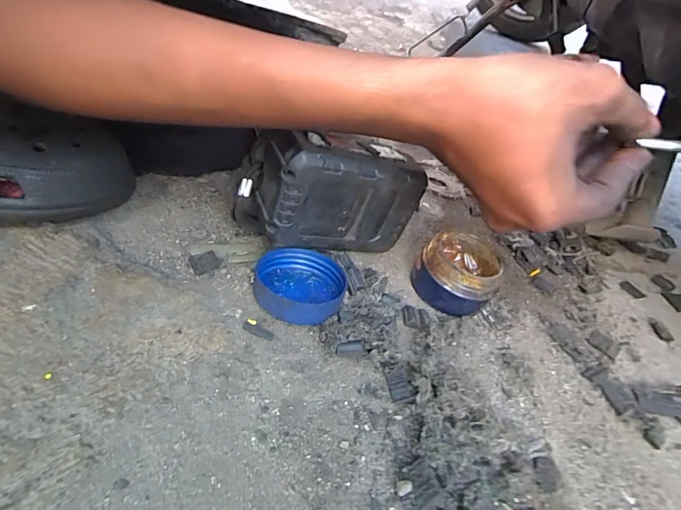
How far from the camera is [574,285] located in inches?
14.36

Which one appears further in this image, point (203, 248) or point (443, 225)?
point (443, 225)

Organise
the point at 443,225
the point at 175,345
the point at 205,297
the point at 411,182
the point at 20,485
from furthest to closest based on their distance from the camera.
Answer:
the point at 443,225 → the point at 411,182 → the point at 205,297 → the point at 175,345 → the point at 20,485

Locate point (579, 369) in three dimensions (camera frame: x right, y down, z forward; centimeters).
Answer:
(16.5, 7.9, 28.9)

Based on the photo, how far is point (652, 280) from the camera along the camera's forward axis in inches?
15.39

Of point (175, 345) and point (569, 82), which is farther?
point (175, 345)

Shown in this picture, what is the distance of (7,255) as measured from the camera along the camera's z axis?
0.229 metres

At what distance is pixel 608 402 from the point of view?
273 mm

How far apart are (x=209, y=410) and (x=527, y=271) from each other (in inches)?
11.64

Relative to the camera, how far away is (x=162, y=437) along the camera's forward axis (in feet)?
0.591

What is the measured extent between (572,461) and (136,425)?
23.9 centimetres

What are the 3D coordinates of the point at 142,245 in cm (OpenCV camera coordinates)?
(-14.6, -0.7, 28.1)

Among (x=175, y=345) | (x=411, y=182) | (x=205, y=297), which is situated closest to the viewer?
(x=175, y=345)

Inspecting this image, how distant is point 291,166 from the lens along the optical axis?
9.50 inches

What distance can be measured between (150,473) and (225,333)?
0.081 meters

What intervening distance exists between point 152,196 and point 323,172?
0.518 feet

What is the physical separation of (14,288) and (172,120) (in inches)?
5.21

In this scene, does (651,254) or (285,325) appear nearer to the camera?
(285,325)

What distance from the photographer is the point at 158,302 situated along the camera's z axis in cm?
23.2

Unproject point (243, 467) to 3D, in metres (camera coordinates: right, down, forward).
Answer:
(-0.046, 0.099, 0.181)

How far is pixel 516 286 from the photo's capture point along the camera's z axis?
1.147ft

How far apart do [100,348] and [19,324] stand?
44 millimetres

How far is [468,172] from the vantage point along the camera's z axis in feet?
0.693
